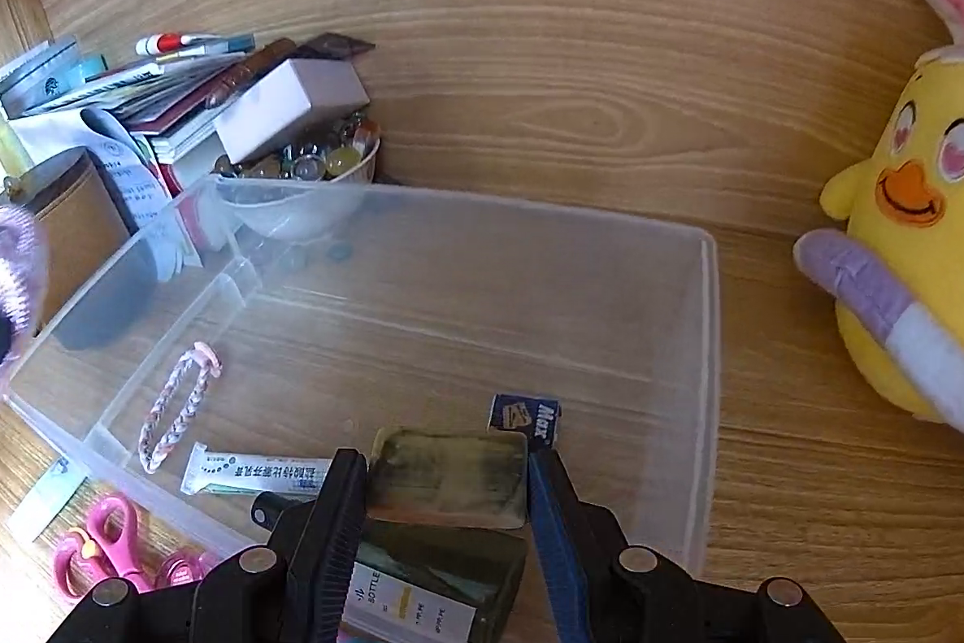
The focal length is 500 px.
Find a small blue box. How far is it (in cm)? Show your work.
Pixel: (526, 417)
Edge pixels: (490, 411), (557, 424)
Apparent size = sqrt((557 - 490)**2 + (424 - 411)**2) = 68 px
Physical size ~ 2.8 cm
Distance = focal length * physical size / apparent size = 500 * 2.8 / 68 = 20.6 cm
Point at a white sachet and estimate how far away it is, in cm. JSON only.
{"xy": [258, 470], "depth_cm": 18.8}
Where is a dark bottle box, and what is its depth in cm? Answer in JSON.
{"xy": [453, 567], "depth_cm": 13.0}
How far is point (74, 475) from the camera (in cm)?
21.1
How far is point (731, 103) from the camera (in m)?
0.229
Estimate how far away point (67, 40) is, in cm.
31.0
